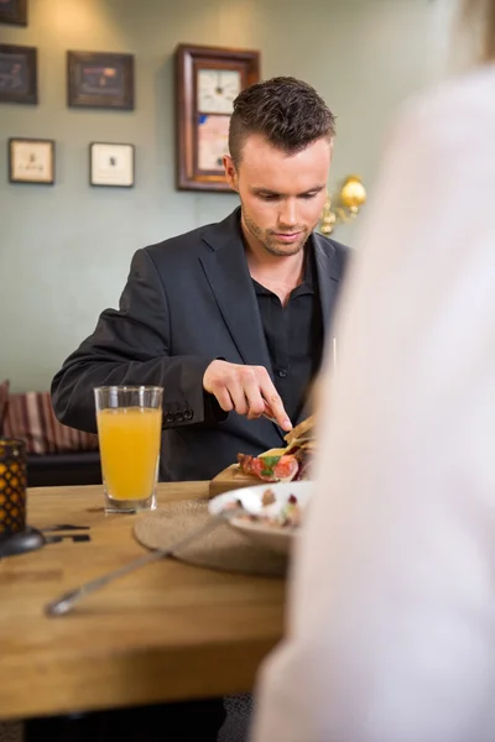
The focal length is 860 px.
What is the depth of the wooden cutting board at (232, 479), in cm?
140.9
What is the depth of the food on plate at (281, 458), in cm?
146.3
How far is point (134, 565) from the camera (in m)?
0.869
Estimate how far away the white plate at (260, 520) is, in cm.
113.1
